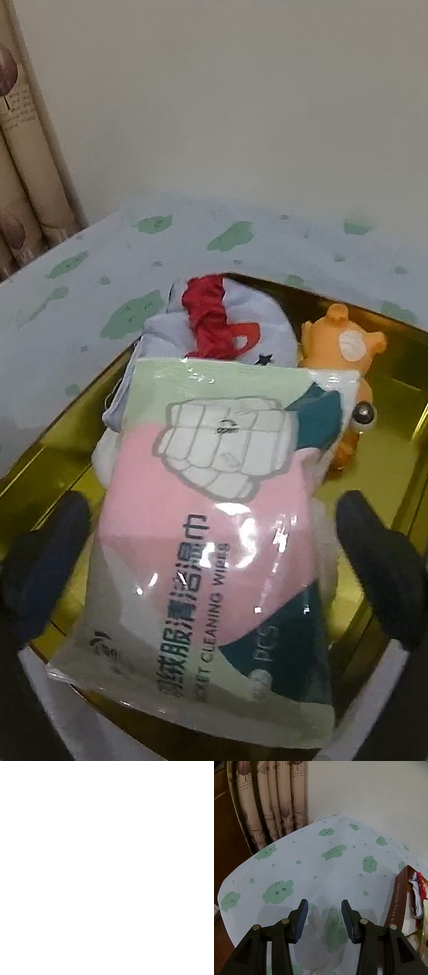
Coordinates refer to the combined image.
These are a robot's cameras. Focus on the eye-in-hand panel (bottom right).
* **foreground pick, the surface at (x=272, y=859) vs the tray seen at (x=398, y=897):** the tray seen at (x=398, y=897)
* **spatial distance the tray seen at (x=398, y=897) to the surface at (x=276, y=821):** 65 centimeters
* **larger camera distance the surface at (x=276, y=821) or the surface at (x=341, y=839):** the surface at (x=276, y=821)
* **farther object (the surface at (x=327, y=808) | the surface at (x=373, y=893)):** the surface at (x=327, y=808)
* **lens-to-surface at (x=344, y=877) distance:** 21 centimeters
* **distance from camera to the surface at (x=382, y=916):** 15 centimeters
